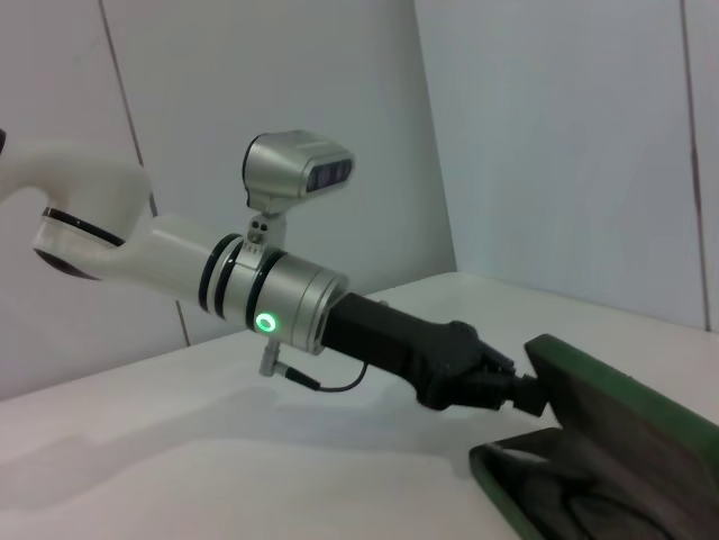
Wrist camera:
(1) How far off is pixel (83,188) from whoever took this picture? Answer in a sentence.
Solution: Its depth is about 17 in.
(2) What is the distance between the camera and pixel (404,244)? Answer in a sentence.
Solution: Its depth is about 36 in.
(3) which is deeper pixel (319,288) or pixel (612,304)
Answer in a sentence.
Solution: It's pixel (612,304).
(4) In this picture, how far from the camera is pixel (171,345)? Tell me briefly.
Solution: About 31 in from the camera.
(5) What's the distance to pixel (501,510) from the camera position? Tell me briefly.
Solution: 15 in or so.
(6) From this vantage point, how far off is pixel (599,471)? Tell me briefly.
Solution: Depth: 15 in.
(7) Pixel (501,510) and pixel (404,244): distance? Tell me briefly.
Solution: About 21 in, straight-line.
